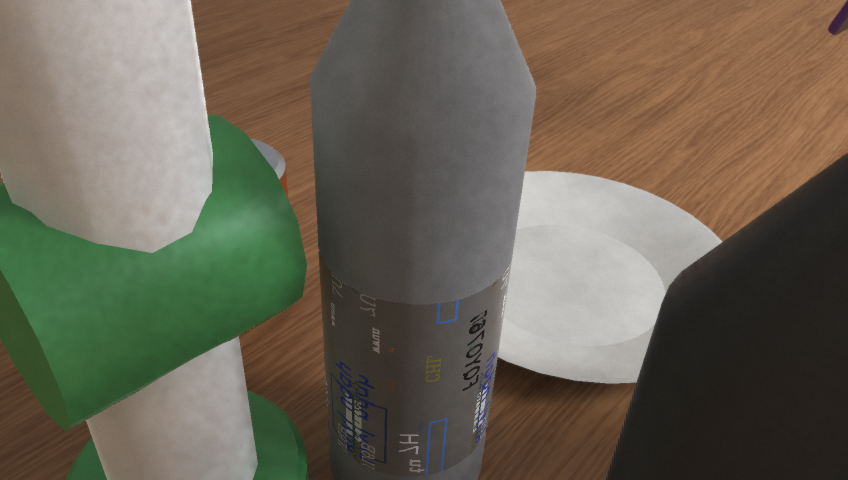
Operator: Give the depth of the point at (295, 123) relative to the camera. Report lengths in centimeters. Digits only.
Robot: 73.8
Operator: Give the depth of the point at (188, 118) relative to the camera. Report lengths in centimeters. Digits only.
Robot: 24.1
Operator: Give the depth of the point at (223, 406) relative to the camera. Report lengths in centimeters. Digits only.
Robot: 31.5
Operator: Give the depth of the point at (448, 233) relative to the camera. Report lengths in centimeters. Digits only.
Robot: 27.7
